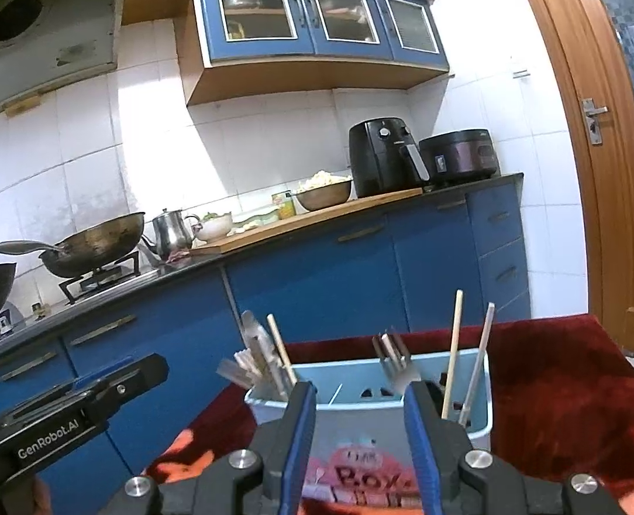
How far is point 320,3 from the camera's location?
1072 mm

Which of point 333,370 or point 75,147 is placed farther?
point 75,147

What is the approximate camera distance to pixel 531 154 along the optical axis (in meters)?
1.24

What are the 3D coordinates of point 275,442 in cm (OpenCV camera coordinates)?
(-1.2, 4.6, 8.2)

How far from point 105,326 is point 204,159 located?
76.6 centimetres

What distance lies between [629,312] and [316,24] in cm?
158.2

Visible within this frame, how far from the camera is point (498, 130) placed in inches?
52.68

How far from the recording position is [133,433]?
626 mm

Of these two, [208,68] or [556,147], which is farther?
[556,147]

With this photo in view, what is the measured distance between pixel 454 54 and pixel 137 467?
6.158 feet

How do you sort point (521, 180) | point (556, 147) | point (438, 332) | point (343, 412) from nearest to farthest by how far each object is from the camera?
point (343, 412), point (438, 332), point (556, 147), point (521, 180)

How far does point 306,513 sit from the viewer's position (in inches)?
9.80

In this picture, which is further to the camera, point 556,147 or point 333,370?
point 556,147

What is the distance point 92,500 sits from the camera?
55.2 centimetres

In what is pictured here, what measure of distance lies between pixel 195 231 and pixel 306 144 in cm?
64.6

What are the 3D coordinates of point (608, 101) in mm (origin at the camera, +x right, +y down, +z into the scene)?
(1010, -613, 883)

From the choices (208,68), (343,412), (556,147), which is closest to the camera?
(343,412)

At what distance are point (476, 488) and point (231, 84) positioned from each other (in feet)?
4.18

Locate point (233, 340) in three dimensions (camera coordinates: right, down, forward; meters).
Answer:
(-0.184, 0.176, 0.752)

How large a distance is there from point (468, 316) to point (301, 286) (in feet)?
2.20

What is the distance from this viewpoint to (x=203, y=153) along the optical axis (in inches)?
47.50

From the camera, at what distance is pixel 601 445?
206 mm

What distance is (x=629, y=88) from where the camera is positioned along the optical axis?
793 mm
